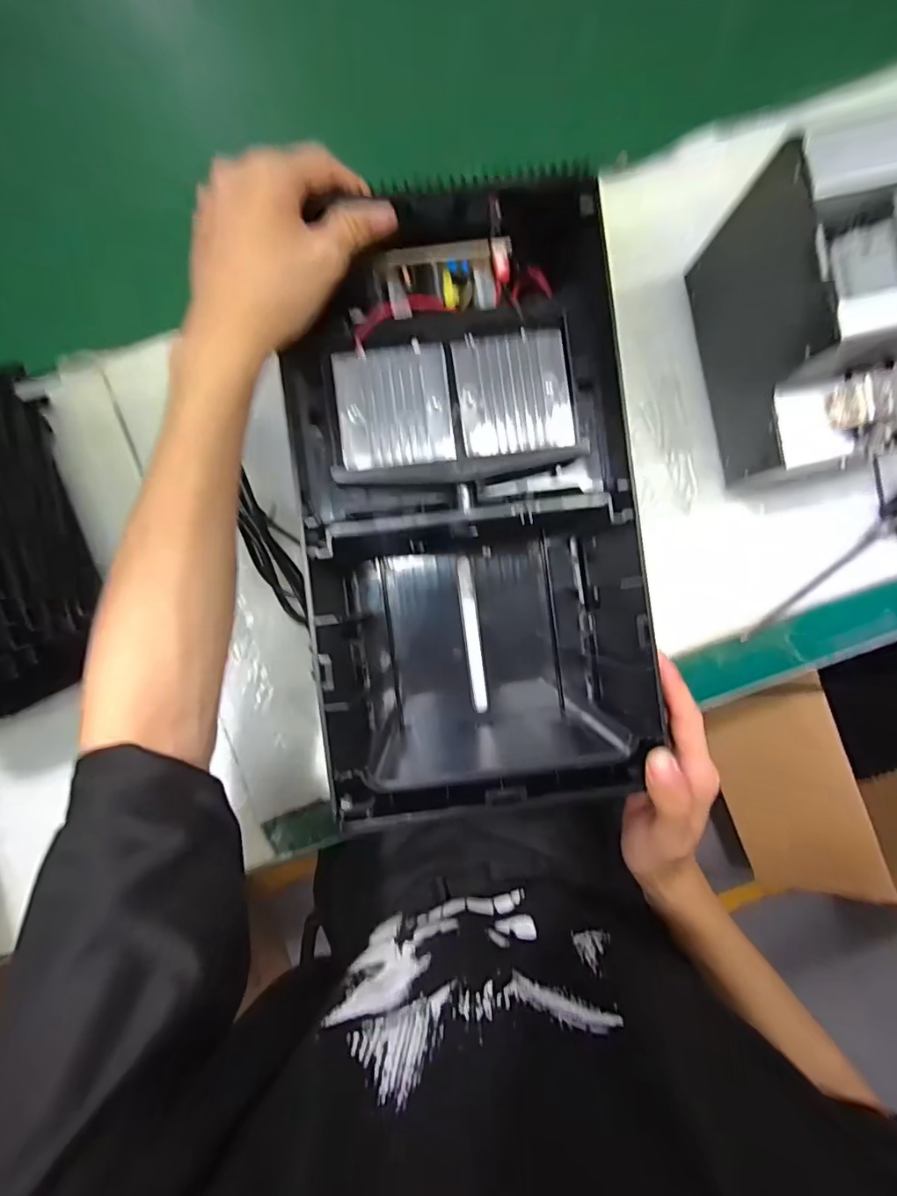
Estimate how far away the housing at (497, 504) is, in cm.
36.0
